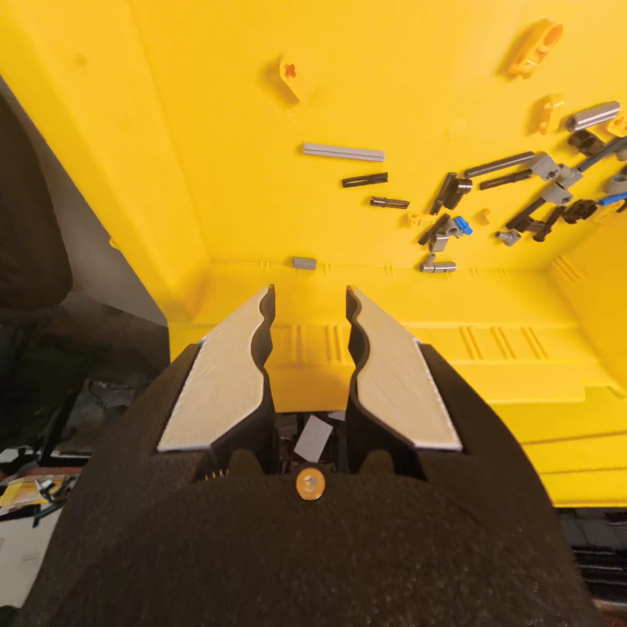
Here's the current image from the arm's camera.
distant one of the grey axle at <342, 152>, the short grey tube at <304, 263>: The short grey tube.
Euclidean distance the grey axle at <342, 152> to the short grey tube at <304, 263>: 7.3 cm.
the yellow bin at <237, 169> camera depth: 13.3 cm.
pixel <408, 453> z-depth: 6.3 cm.
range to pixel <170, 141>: 12.1 cm.
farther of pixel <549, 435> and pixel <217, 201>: Pixel <549, 435>.
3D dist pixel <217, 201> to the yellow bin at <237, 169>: 2.3 cm.
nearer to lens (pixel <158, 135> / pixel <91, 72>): Pixel <91, 72>.
